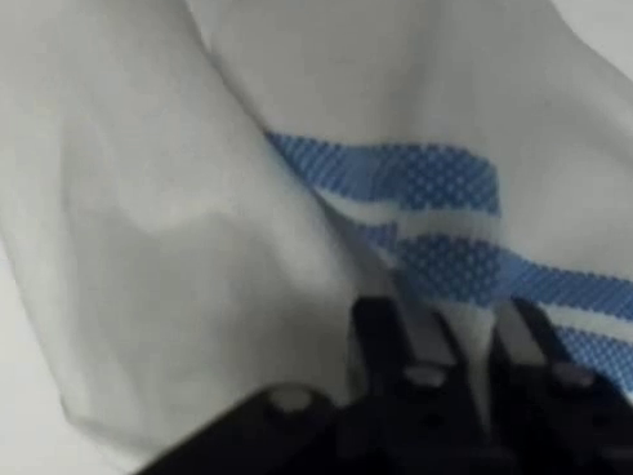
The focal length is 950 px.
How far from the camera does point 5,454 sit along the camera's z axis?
724 millimetres

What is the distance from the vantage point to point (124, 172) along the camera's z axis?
0.17 metres

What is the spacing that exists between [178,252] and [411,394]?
62mm

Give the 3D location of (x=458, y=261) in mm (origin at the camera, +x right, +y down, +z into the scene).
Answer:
(24, 4, 166)

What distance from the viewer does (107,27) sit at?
0.564 feet

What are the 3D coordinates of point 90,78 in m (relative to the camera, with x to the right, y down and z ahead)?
(-0.042, -0.029, 0.173)

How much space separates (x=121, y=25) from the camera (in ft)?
0.56

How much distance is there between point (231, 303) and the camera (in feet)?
0.56

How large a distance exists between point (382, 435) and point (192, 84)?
0.08 m

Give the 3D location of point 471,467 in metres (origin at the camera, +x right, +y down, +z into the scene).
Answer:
(0.017, 0.025, 0.103)

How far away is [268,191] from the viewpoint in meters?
0.17

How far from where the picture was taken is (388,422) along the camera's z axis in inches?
4.77

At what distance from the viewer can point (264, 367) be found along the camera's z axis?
16.8 centimetres

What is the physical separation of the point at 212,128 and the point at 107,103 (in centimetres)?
2.0

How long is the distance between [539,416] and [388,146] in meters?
0.07

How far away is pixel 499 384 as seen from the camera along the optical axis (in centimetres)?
14.2

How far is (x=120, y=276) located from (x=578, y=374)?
0.09m
